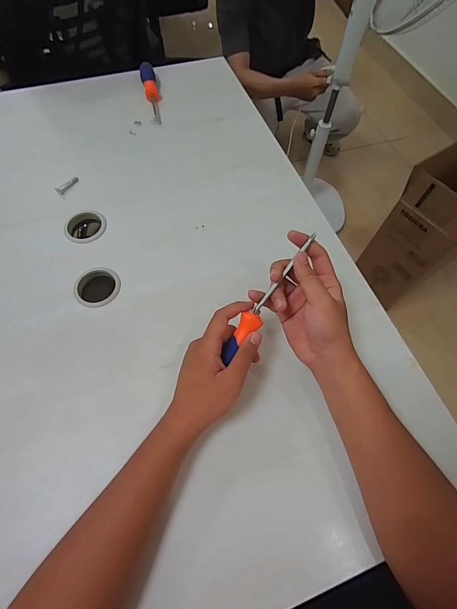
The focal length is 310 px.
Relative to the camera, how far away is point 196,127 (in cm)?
61.5

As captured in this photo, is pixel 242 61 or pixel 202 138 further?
pixel 242 61

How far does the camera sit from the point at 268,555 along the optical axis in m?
0.339

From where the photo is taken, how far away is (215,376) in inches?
13.56

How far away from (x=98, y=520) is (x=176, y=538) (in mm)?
88

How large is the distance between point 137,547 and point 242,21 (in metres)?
1.372

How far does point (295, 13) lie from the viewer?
110.6 cm

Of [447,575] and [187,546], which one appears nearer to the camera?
[447,575]

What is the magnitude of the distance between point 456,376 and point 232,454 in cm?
123.5

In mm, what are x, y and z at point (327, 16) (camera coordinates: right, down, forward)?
(389, -1135, 1228)

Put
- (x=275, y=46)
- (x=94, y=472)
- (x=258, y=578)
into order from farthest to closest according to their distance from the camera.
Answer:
(x=275, y=46), (x=94, y=472), (x=258, y=578)

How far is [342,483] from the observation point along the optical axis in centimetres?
36.9

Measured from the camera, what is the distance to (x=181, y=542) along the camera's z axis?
338 mm

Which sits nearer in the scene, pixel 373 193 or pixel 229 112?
pixel 229 112

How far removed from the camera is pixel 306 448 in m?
0.386

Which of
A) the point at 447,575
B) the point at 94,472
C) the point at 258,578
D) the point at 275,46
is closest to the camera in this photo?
the point at 447,575

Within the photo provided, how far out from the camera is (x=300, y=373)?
42.6 cm

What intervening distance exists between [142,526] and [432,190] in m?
0.962

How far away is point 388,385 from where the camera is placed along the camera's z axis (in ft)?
1.417

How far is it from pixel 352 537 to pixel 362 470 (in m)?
0.077

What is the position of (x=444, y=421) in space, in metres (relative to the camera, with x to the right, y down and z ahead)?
(0.278, 0.151, 0.400)

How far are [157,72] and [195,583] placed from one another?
882mm

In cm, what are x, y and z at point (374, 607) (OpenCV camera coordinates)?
(18.7, 38.7, 39.8)
